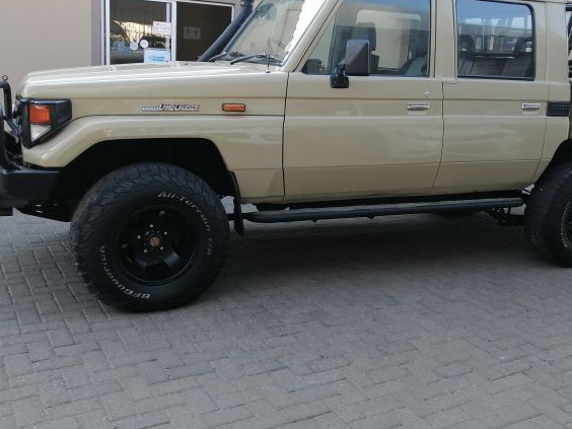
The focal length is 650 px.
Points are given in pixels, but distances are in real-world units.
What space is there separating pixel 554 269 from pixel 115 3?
6858mm

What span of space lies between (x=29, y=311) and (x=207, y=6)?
6.75 metres

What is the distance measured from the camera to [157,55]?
9.58 meters

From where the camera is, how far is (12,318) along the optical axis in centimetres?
401

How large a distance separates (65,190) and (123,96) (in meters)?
0.75

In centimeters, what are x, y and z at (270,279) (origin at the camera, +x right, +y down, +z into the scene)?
(-11, 48, 487)

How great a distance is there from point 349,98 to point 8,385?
2.61 metres

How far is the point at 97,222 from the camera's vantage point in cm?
392

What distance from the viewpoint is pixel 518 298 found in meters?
4.65

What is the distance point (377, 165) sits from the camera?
14.9 feet

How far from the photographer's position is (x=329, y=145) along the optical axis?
4.34m

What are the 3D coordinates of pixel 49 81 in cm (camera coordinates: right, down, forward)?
(-140, -79, 392)

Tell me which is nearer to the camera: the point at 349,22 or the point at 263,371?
the point at 263,371

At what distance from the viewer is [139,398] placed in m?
3.20

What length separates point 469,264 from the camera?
5.44 metres

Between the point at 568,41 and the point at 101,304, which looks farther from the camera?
the point at 568,41

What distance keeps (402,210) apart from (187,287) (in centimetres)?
166

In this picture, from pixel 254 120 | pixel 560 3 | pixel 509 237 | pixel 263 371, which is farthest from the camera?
pixel 509 237

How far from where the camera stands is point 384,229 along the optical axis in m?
6.40

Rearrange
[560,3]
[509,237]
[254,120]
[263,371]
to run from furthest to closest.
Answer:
[509,237] > [560,3] > [254,120] > [263,371]

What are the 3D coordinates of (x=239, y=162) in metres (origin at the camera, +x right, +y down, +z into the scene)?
(-0.30, -0.33, 4.20)

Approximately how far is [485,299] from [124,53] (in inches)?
264
